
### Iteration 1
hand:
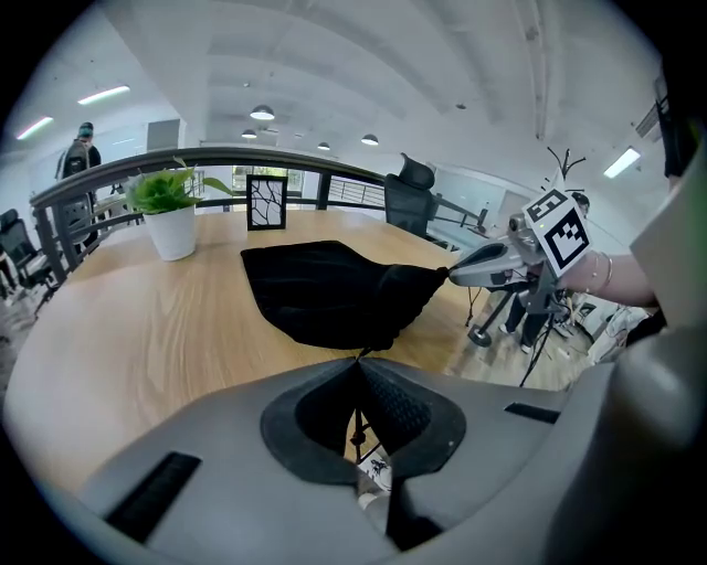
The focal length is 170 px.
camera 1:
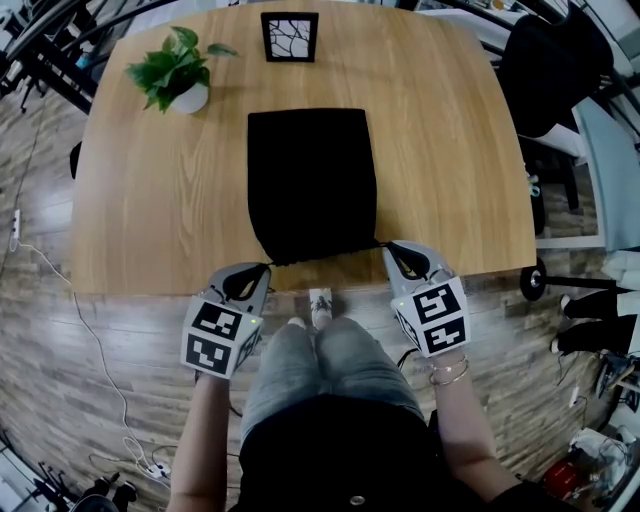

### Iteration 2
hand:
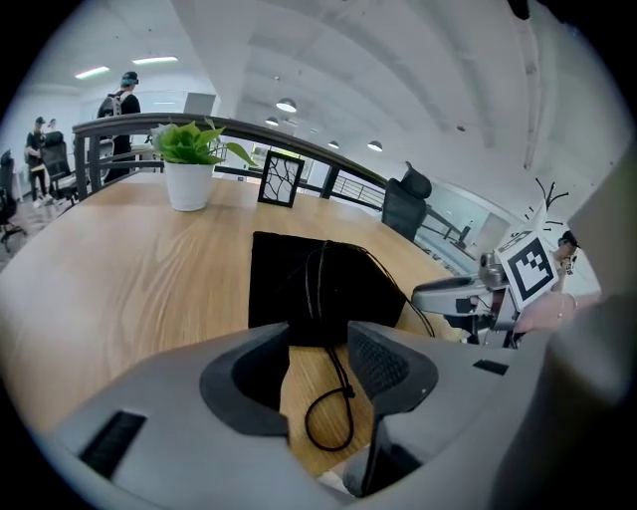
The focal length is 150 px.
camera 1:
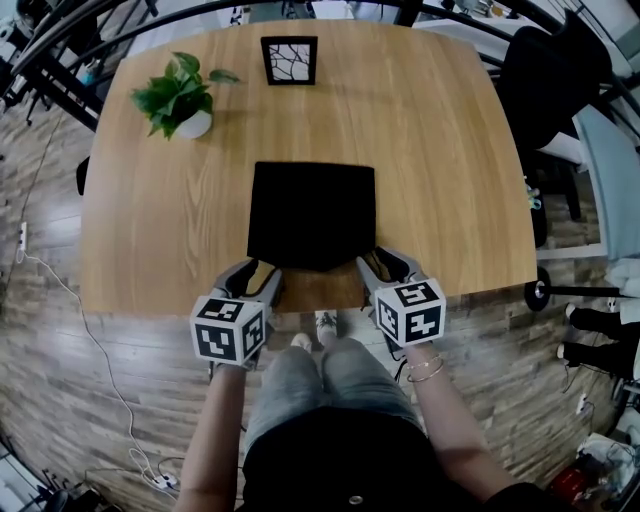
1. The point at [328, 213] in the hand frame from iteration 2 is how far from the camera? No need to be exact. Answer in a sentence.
The picture puts the point at [328, 213] in the hand frame from iteration 2 at a depth of 561 millimetres.
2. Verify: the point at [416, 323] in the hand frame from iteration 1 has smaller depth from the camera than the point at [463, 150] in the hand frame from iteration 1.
Yes.
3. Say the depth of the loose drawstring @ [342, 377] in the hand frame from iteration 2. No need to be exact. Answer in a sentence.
Seen from the camera, the loose drawstring @ [342, 377] in the hand frame from iteration 2 lies at a depth of 110 millimetres.
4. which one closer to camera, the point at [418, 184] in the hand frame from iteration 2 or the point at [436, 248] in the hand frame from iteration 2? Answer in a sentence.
Out of the point at [418, 184] in the hand frame from iteration 2 and the point at [436, 248] in the hand frame from iteration 2, closest to the camera is the point at [418, 184] in the hand frame from iteration 2.
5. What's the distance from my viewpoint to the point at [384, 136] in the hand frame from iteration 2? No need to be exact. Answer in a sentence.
Looking through the camera, the point at [384, 136] in the hand frame from iteration 2 is about 4197 millimetres away.
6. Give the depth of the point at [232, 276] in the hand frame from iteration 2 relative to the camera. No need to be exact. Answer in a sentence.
By my estimate, the point at [232, 276] in the hand frame from iteration 2 is 167 millimetres from the camera.
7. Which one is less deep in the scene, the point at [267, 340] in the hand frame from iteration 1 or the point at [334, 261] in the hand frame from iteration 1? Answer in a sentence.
Of the point at [267, 340] in the hand frame from iteration 1 and the point at [334, 261] in the hand frame from iteration 1, the lower depth value goes to the point at [267, 340] in the hand frame from iteration 1.
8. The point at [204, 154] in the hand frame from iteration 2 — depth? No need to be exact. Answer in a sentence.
Along the camera's viewing axis, the point at [204, 154] in the hand frame from iteration 2 is 213 millimetres out.
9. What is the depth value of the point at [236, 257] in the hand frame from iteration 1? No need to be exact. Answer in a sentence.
Seen from the camera, the point at [236, 257] in the hand frame from iteration 1 lies at a depth of 288 millimetres.
